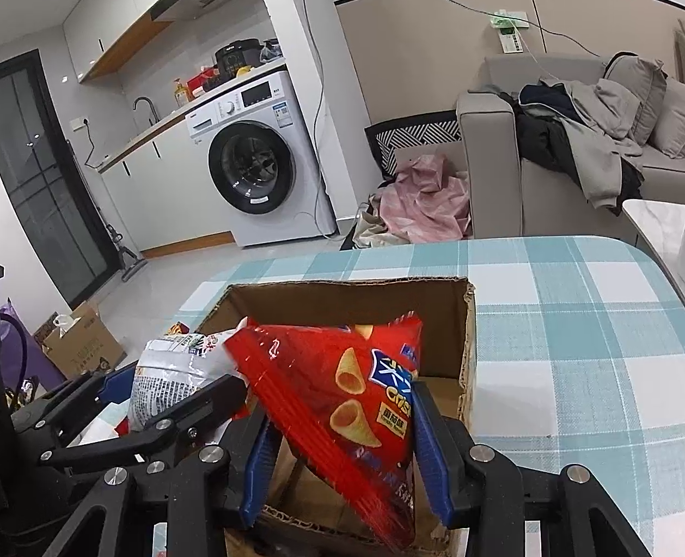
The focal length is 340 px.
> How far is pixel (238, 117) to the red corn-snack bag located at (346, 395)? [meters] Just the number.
1.71
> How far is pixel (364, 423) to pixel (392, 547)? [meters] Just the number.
0.05
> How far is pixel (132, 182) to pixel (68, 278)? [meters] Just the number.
0.95
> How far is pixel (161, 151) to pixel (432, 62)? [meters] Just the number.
1.82
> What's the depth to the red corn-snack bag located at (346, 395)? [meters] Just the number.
0.09
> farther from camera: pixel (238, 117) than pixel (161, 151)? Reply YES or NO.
NO
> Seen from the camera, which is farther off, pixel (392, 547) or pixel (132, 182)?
pixel (132, 182)
